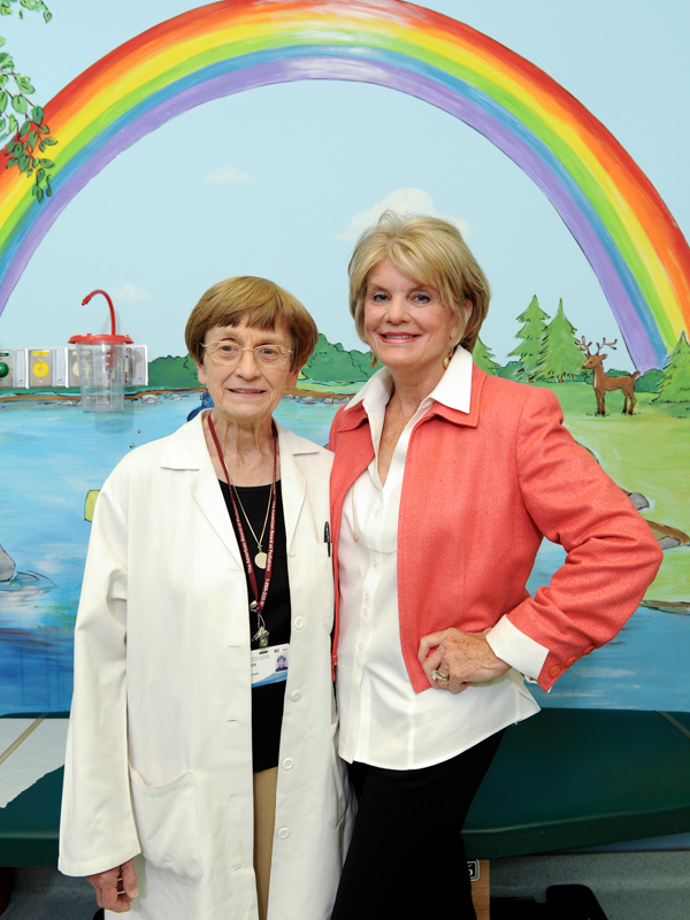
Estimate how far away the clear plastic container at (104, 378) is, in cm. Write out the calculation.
Edge pixels: (101, 344), (101, 412)
True size ≈ 24.4 cm
Apparent size = 412 - 344 = 68 px
Focal length ≈ 710 px
Depth = focal length × true size / apparent size = 710 × 24.4 / 68 = 254.8 cm
